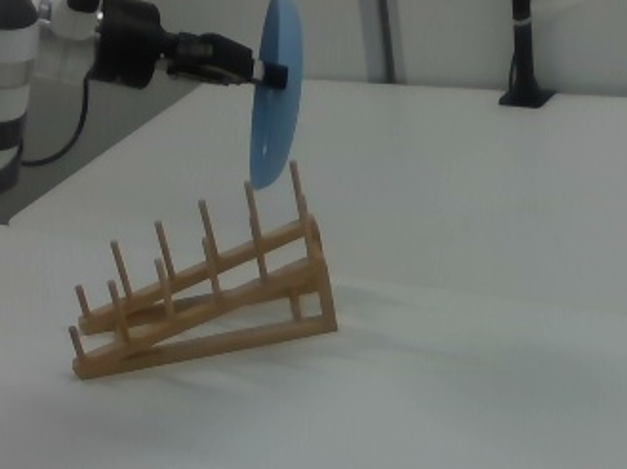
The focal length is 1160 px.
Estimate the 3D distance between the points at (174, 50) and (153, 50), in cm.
1.9
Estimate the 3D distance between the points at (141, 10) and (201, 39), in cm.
5.9
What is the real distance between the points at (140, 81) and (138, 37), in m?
0.040
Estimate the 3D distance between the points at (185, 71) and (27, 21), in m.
0.180
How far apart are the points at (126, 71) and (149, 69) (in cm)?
2.0
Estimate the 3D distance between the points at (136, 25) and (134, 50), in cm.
2.1
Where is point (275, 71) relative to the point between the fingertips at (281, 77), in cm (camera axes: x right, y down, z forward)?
-0.4, -0.1, -1.8
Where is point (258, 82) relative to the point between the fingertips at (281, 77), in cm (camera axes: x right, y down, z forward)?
-2.0, 0.9, -1.6
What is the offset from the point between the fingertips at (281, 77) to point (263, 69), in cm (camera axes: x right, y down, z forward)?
-1.4, -0.1, -2.5
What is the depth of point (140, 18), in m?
0.986
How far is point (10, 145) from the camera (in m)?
0.915
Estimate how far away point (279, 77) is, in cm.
106.3
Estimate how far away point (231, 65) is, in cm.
101.0
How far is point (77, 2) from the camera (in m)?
0.937
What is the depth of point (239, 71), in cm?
102.1
